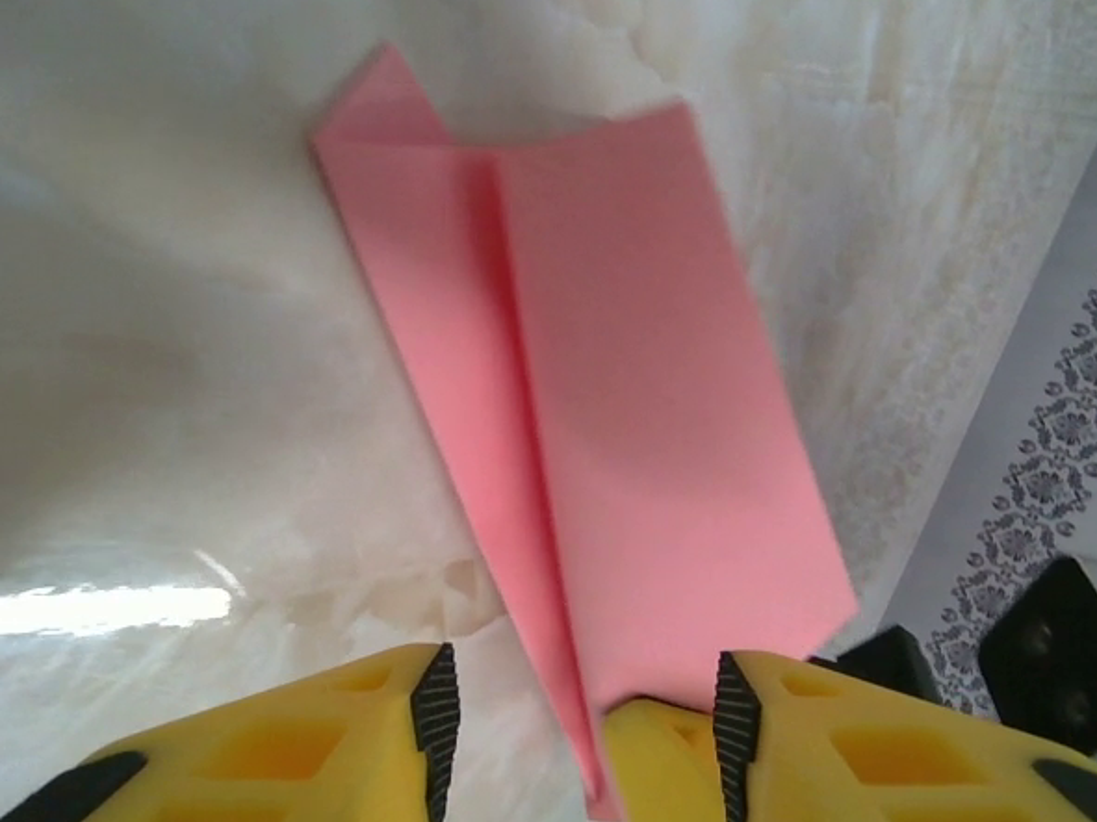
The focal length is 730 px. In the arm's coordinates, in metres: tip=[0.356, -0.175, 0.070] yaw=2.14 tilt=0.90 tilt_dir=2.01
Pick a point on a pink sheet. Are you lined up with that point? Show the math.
Pink sheet: pixel (559, 284)
Where the gripper would land, going straight down: (333, 510)
Error right in the image ≈ 0.047 m
Error up in the image ≈ 0.028 m
Image right, in the arm's axes = (cos(yaw), sin(yaw)) = (cos(2.14), sin(2.14)) = (-0.539, 0.842)
Image up, in the arm's axes = (-sin(yaw), cos(yaw)) = (-0.842, -0.539)
Move = error right × image right + error up × image up = 0.047 × (-0.539, 0.842) + 0.028 × (-0.842, -0.539) = (-0.049, 0.024) m
Target = tip + move = (0.356, -0.175) + (-0.049, 0.024) = (0.307, -0.151) m
Length of the move = √((-0.049)² + 0.024²) = 0.055 m
Lined up (within 0.02 m)? 0.055 ≥ 0.02, so no
